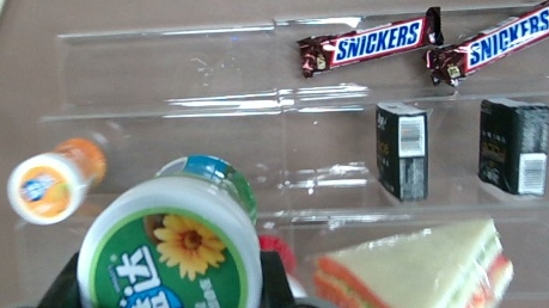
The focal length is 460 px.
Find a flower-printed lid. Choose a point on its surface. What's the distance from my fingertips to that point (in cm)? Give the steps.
Where the fingertips would meet: pixel (179, 268), depth ≈ 15.5 cm
Flower-printed lid: pixel (170, 270), depth ≈ 13.0 cm
Forward = object depth - fingertip depth = 13.0 - 15.5 = -2.5 cm
Right of the fingertips ≈ -0.1 cm
Down from the fingertips ≈ -0.8 cm
Distance = sqrt(forward^2 + right^2 + down^2) = sqrt((-2.5)^2 + (-0.1)^2 + (-0.8)^2) = 2.6 cm
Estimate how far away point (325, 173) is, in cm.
51.4
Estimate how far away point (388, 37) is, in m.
0.445
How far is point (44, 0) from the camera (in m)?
0.513
